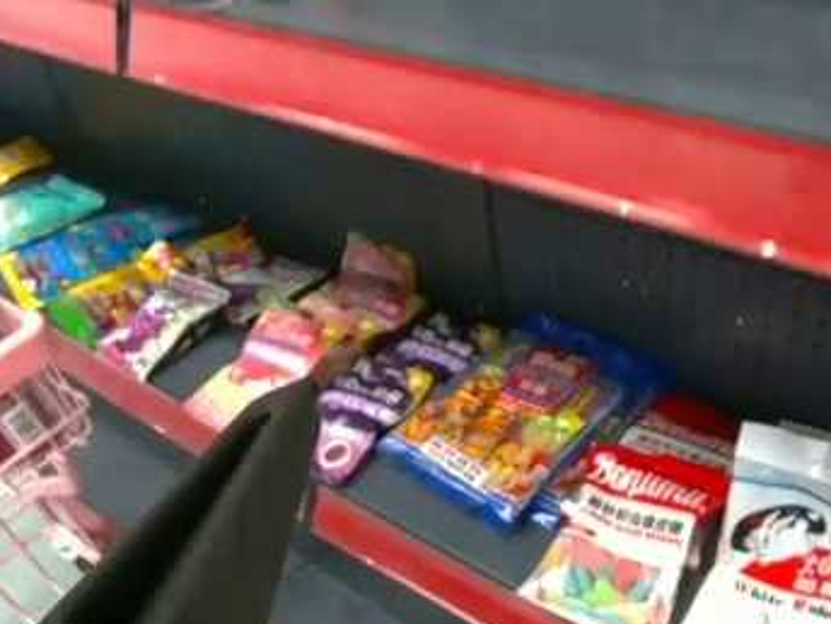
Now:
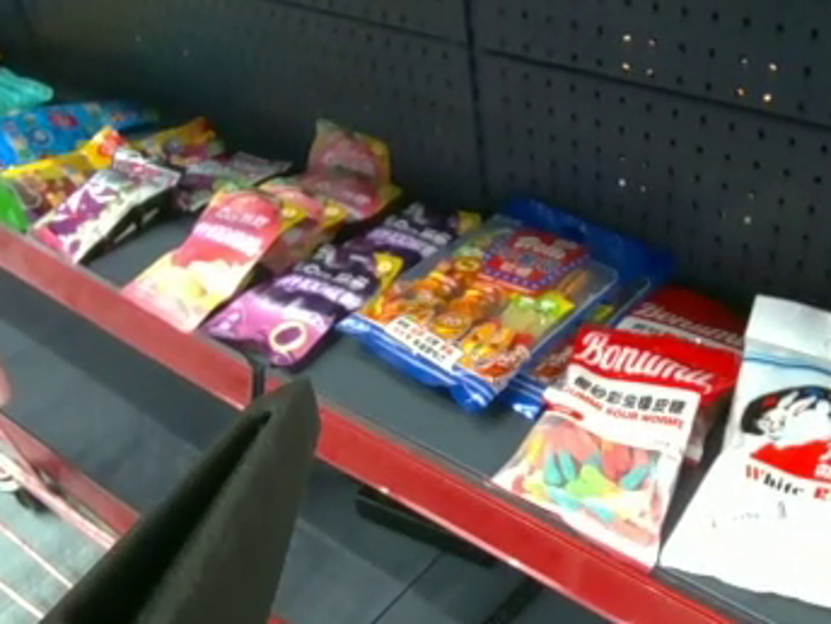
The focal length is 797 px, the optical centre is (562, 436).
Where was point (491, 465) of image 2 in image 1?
[517, 576]
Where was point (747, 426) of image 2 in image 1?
[736, 544]
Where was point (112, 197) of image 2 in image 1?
[170, 314]
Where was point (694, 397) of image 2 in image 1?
[690, 519]
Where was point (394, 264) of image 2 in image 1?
[425, 380]
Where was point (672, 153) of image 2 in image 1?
[668, 285]
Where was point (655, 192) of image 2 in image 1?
[654, 314]
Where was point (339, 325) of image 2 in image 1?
[380, 443]
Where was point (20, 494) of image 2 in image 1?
[79, 561]
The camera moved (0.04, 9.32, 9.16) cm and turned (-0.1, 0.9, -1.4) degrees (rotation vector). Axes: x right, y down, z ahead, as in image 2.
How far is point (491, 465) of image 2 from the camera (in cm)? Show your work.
Match in image 1: (517, 576)
Lens distortion: small
Without the rotation = (517, 576) rotated by (0.1, -0.9, 1.4) degrees = (501, 573)
Parallax in y = 573 - 465 = 108 px
Pixels from centre = 573 - 436 = 137 px
Depth = (focal length * move down - pixels from centre * move ahead) / parallax = (797 * 9.32 - 137 * 9.16) / 108 = (7428.04 - 1254.92) / 108 = 6173.12 / 108 = 57.2 cm
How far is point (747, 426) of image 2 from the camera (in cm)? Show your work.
Match in image 1: (736, 544)
Lens distortion: small
Without the rotation = (736, 544) rotated by (0.1, -0.9, 1.4) degrees = (720, 546)
Parallax in y = 546 - 426 = 120 px
Pixels from centre = 546 - 436 = 110 px
Depth = (focal length * move down - pixels from centre * move ahead) / parallax = (797 * 9.32 - 110 * 9.16) / 120 = (7428.04 - 1007.6) / 120 = 6420.44 / 120 = 53.5 cm
